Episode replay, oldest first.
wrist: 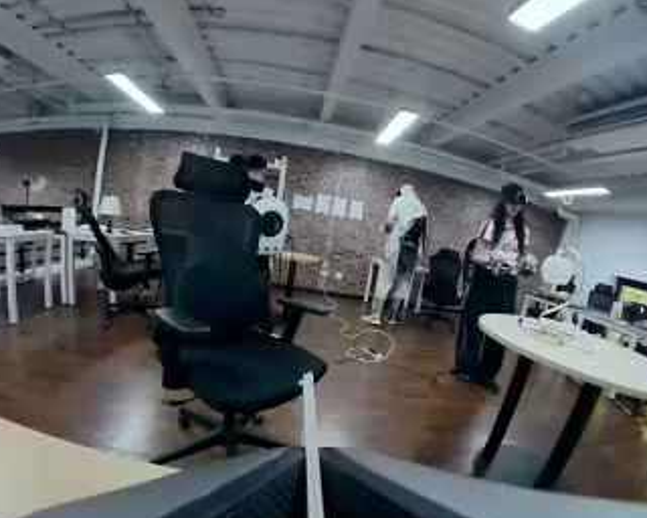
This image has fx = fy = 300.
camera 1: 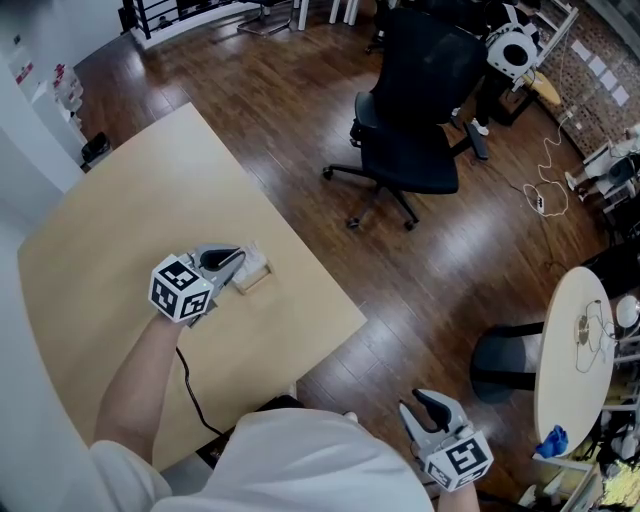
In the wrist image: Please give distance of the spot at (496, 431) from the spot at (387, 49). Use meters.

3.09 meters.

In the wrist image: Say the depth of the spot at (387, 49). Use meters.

2.58 meters.

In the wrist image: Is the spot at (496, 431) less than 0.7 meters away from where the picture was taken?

No.

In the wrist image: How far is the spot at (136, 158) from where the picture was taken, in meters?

3.96 meters.

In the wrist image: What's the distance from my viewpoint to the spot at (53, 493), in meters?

0.16 meters.

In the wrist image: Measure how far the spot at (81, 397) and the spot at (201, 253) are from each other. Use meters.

1.11 meters.

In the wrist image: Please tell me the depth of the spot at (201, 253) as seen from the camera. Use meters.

1.08 meters.

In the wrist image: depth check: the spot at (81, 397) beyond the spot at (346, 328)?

No.

